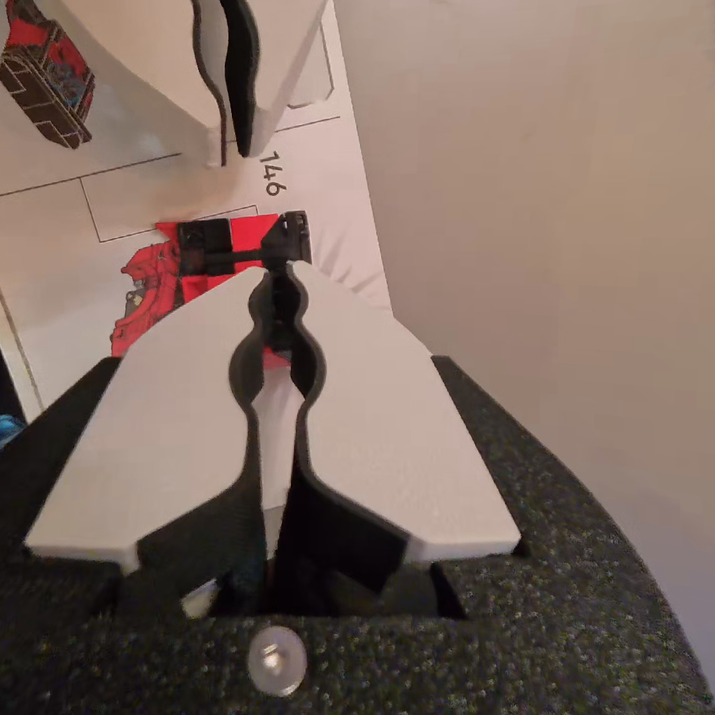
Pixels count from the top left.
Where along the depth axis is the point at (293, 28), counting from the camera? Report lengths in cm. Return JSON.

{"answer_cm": 10.4}

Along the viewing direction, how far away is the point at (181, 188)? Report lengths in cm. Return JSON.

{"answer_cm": 14.7}

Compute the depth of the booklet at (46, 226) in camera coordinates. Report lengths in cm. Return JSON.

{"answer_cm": 14.1}

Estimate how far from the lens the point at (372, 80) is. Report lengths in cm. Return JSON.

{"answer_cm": 15.2}

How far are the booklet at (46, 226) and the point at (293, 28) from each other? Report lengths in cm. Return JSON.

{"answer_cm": 9.5}

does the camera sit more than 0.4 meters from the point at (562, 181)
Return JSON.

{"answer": false}

